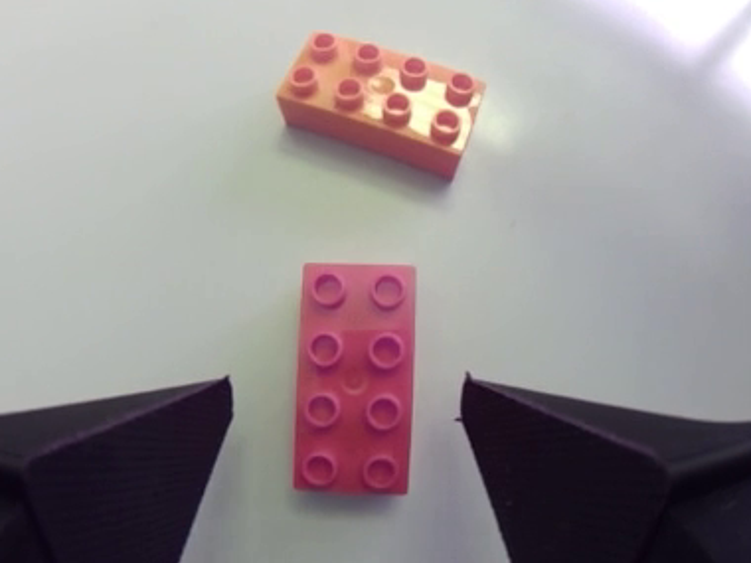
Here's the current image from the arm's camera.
Let's figure out how wide the long red brick seen at (358, 374) is. Use millimetres. around 30 millimeters
Tell me the distance between the orange brick seen at (378, 105) and the long red brick seen at (358, 374). Use millimetres. around 81 millimeters
How far from the camera would you say the long red brick seen at (358, 374) is? Use millimetres. around 115 millimeters
